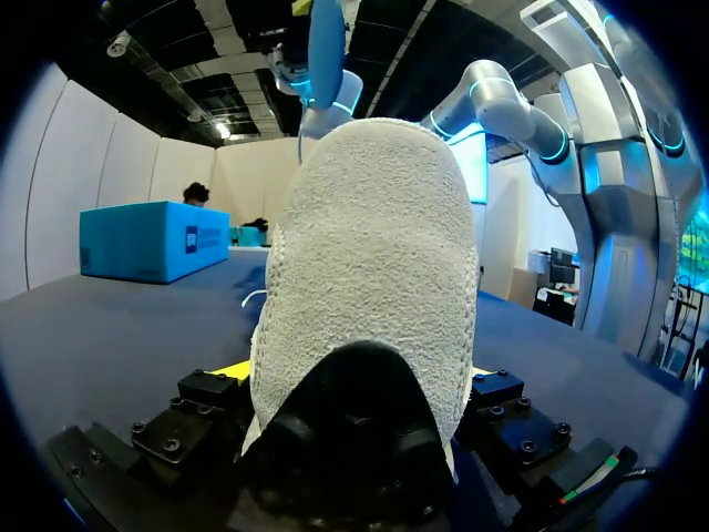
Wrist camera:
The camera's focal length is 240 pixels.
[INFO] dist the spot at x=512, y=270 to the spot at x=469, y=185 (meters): 1.79
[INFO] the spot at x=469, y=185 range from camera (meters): 1.47
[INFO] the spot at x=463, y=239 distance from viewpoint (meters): 0.08
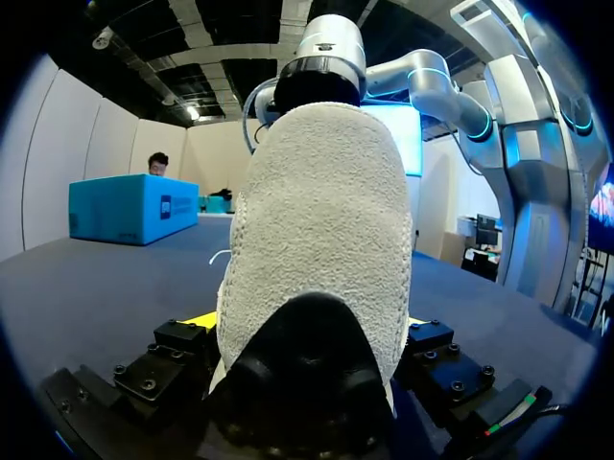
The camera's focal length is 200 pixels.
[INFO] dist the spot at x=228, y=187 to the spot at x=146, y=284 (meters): 2.35
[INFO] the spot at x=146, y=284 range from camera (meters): 0.17
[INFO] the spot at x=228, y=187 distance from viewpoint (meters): 2.31
